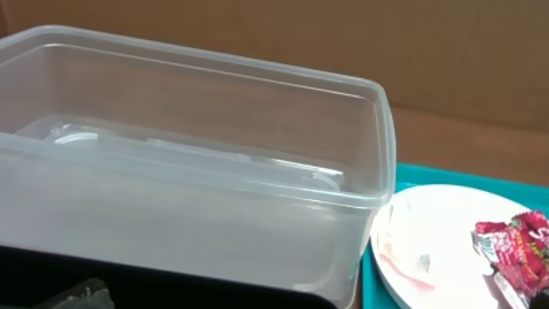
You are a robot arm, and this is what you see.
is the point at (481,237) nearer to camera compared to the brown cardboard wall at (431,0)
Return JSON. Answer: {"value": true}
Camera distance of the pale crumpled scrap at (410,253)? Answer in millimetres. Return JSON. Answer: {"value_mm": 339}
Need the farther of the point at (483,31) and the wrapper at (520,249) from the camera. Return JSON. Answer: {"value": "point at (483,31)"}
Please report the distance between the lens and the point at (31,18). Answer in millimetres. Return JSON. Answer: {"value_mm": 651}
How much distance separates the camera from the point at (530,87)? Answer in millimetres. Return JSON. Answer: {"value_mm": 561}
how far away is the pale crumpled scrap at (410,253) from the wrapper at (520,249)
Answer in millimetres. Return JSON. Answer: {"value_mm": 84}
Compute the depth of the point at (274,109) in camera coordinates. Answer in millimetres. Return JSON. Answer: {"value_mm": 411}
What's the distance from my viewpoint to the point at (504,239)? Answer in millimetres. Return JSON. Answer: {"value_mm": 329}
